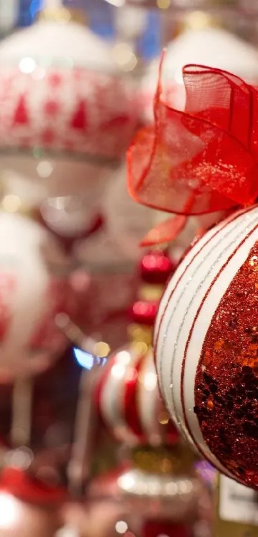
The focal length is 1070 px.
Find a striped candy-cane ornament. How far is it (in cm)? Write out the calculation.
Pixel: (134, 399)
Opposite edges: (120, 351), (146, 443)
Size in the image = sqrt((146 - 120)^2 + (443 - 351)^2) = 96 px
Actual size ≈ 6.3 cm
Distance from the camera = focal length * actual size / size in the image = 1070 * 6.3 / 96 = 70.2 cm
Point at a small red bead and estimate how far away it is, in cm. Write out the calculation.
Pixel: (156, 267)
Opposite edges: (148, 283), (164, 251)
Size in the image = sqrt((164 - 148)^2 + (283 - 251)^2) = 36 px
Actual size ≈ 2.3 cm
Distance from the camera = focal length * actual size / size in the image = 1070 * 2.3 / 36 = 68.4 cm
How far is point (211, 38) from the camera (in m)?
0.694
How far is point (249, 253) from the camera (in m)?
0.511
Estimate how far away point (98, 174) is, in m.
0.743
